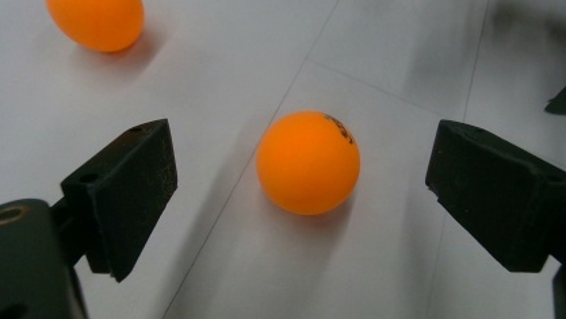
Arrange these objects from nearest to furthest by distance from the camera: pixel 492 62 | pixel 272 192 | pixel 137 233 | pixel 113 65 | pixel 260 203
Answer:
pixel 137 233 → pixel 272 192 → pixel 260 203 → pixel 113 65 → pixel 492 62

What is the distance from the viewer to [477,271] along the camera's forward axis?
12.5 cm

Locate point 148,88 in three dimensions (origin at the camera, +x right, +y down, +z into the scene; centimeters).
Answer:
(-6.8, -3.6, 14.9)

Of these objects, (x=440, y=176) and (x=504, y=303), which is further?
(x=504, y=303)

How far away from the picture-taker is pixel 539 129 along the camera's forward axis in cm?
16.2

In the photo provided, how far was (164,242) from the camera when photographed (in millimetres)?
118

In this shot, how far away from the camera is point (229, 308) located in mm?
111

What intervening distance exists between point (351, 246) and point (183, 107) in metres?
0.103

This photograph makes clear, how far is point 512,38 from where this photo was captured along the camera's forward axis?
191 mm

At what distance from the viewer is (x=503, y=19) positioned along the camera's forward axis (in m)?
0.198

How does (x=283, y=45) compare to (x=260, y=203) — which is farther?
(x=283, y=45)

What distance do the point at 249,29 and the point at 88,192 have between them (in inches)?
5.58

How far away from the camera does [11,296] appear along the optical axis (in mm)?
42

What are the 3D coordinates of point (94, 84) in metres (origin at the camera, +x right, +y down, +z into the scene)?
(-0.095, -0.038, 0.146)

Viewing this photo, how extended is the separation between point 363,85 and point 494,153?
10.1 cm

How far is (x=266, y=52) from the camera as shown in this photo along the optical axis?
6.57 inches

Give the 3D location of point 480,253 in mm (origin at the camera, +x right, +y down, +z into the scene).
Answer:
(87, 42, 129)

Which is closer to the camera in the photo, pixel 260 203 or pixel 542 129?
pixel 260 203

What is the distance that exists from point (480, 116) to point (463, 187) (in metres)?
0.104

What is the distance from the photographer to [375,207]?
0.438 feet

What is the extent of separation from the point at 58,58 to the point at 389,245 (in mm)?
187

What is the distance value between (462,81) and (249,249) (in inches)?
6.04

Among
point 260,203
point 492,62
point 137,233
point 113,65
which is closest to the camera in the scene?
point 137,233
